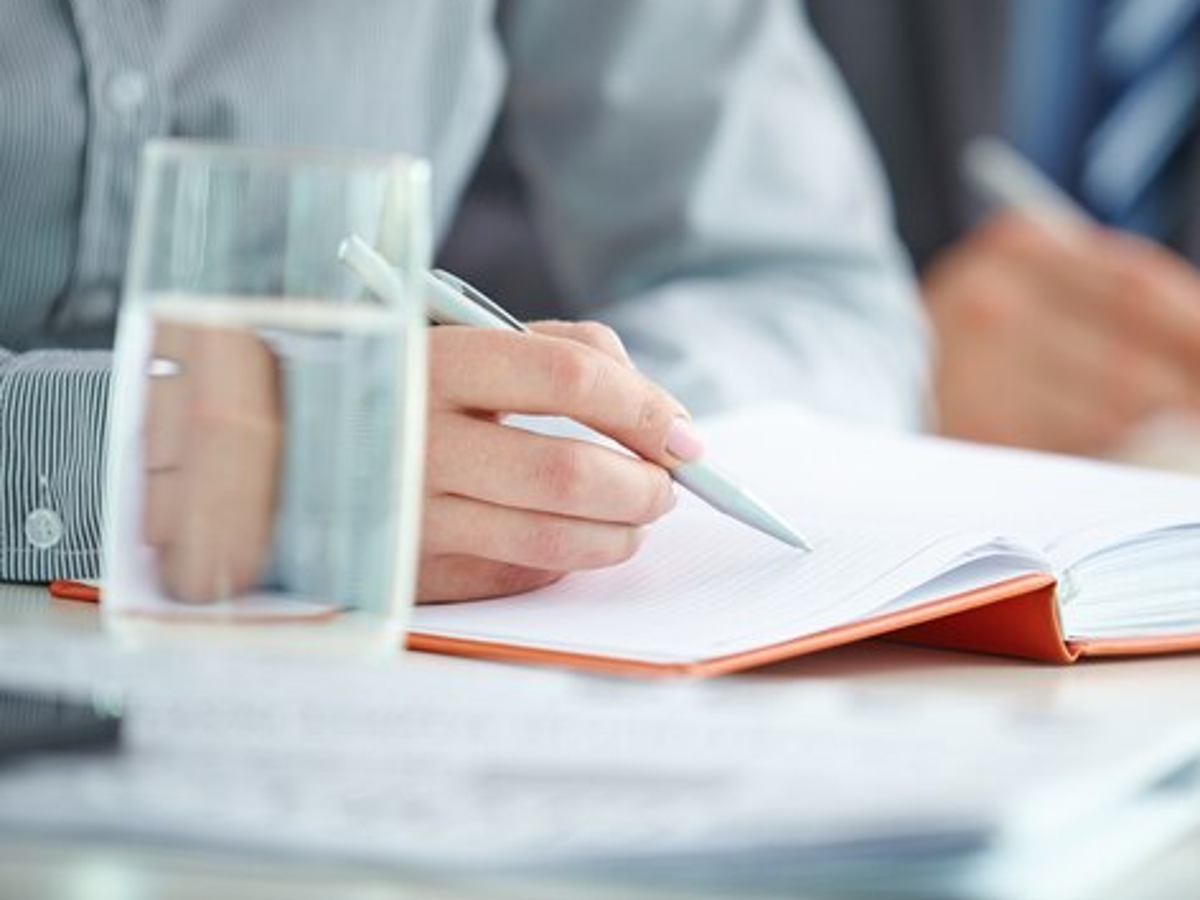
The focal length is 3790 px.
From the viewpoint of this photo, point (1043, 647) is 94.2 cm away.
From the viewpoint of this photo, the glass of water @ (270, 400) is 79.2 cm away.
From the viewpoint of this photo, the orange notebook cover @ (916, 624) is 94.8 cm away.
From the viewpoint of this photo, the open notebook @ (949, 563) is 90.6 cm away.
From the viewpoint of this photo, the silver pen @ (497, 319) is 92.2 cm away.
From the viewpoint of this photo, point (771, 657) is 87.3 cm away.
